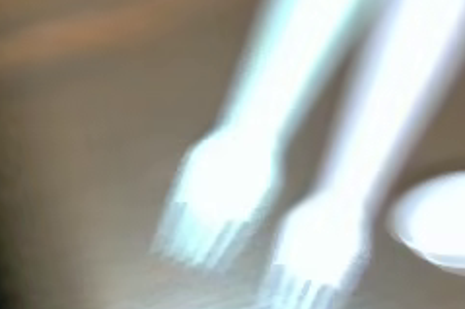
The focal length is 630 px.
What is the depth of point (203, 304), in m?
0.276
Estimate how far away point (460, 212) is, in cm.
26.0
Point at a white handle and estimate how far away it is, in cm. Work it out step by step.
Pixel: (432, 22)
Edge pixels: (356, 63), (441, 101)
Apparent span = sqrt((441 - 356)^2 + (101 - 63)^2) = 93 px
Physical span: about 3.7 cm
Distance from the camera = focal length * physical span / apparent span = 630 * 3.7 / 93 = 25.1 cm
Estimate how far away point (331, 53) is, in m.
0.252
